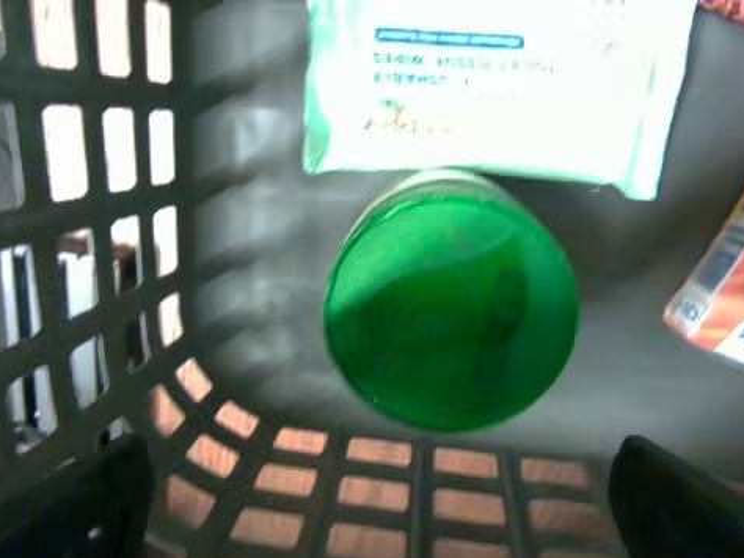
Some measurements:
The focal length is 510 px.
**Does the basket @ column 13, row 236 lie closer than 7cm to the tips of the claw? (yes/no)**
No.

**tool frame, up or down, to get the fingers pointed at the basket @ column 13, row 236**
Up.

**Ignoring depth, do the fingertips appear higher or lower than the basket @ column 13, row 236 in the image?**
Lower.

